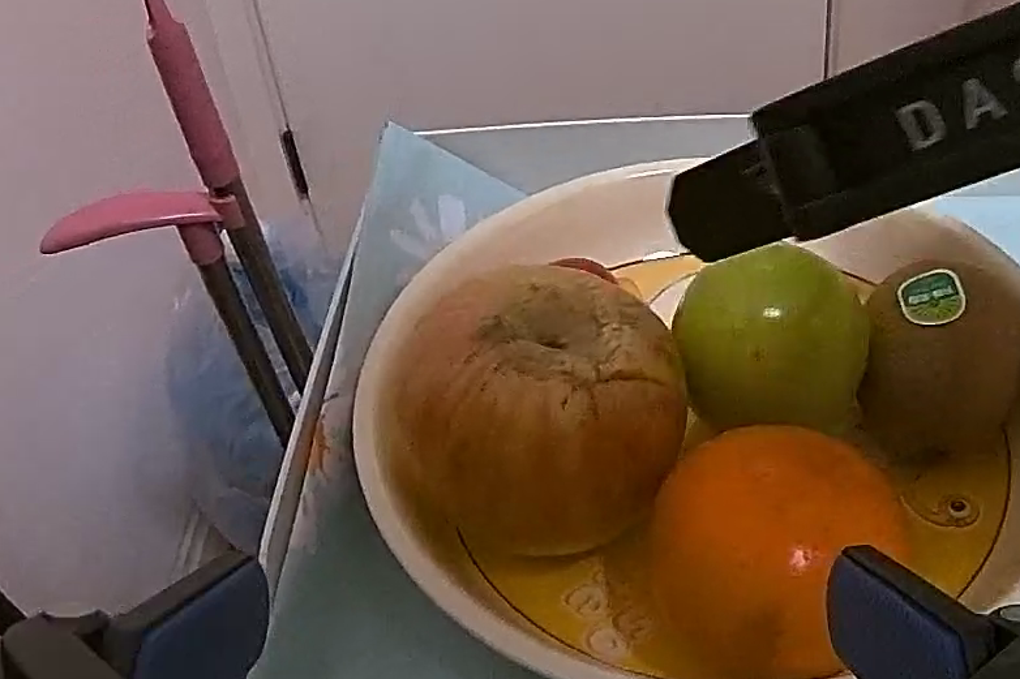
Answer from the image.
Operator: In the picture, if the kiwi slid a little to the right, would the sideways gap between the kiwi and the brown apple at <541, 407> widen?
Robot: yes
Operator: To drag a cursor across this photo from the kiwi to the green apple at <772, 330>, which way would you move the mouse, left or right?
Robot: left
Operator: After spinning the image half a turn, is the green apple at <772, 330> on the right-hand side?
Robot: no
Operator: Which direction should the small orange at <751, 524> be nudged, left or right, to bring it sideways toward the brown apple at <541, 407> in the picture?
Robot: left
